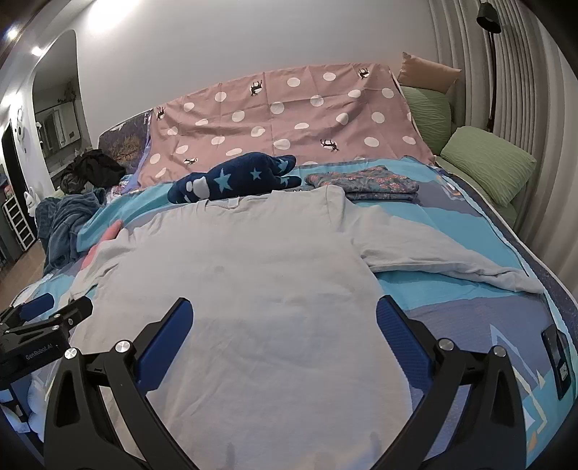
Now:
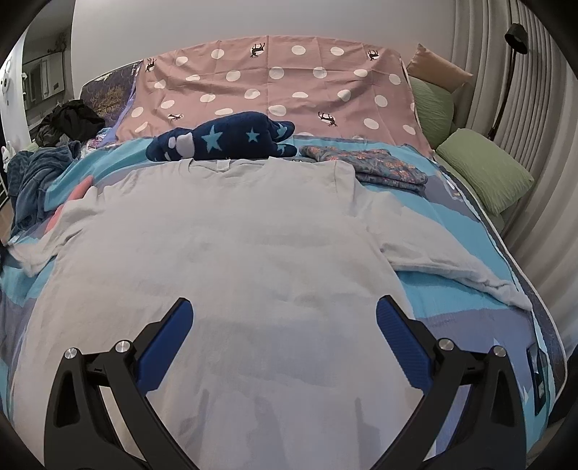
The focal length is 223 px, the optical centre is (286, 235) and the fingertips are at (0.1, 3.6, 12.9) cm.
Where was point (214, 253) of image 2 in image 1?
[226, 274]
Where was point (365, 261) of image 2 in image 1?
[345, 267]
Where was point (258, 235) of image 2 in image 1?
[263, 257]
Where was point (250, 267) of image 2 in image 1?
[255, 281]
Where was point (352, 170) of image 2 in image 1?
[341, 192]
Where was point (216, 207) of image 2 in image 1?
[228, 238]
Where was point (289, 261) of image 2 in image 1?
[285, 273]
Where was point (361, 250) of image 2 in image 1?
[343, 259]
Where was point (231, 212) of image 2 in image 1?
[240, 241]
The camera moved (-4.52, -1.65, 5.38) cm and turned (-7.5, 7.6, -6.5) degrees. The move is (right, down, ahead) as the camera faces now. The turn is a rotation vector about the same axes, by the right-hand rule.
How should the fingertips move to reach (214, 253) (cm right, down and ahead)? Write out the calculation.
Match in image 1: (226, 274)
Lens distortion: small
Without the rotation = (226, 274) rotated by (7.5, -7.6, 6.5) degrees = (191, 237)
Parallax in x = 191 - 214 = -23 px
Pixels from centre = 191 - 286 = -95 px
Depth = (focal length * move right - pixels from centre * move ahead) / parallax = (223 * (-4.52) - (-95) * 5.38) / (-23) = (-1007.96 - (-511.1)) / (-23) = -496.86 / (-23) = 21.6 cm
Right of the camera ≈ -7.4 cm
Down from the camera ≈ 1.9 cm
From the fingertips = (right, down, depth) - fingertips = (-7.4, 1.9, 21.6) - (0.1, 3.6, 12.9) = (-7.5, -1.7, 8.7) cm
If I closed now, would that point be between the fingertips? no
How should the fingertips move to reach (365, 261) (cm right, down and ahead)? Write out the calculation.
Match in image 1: (345, 267)
Lens distortion: small
Without the rotation = (345, 267) rotated by (7.5, -7.6, 6.5) degrees = (312, 242)
Parallax in x = 312 - 365 = -53 px
Pixels from centre = 312 - 286 = 26 px
Depth = (focal length * move right - pixels from centre * move ahead) / parallax = (223 * (-4.52) - 26 * 5.38) / (-53) = (-1007.96 - 139.88) / (-53) = -1147.84 / (-53) = 21.7 cm
Right of the camera ≈ 8.0 cm
Down from the camera ≈ 2.6 cm
From the fingertips = (right, down, depth) - fingertips = (8.0, 2.6, 21.7) - (0.1, 3.6, 12.9) = (7.9, -1.0, 8.8) cm
If I closed now, would that point be between the fingertips? no
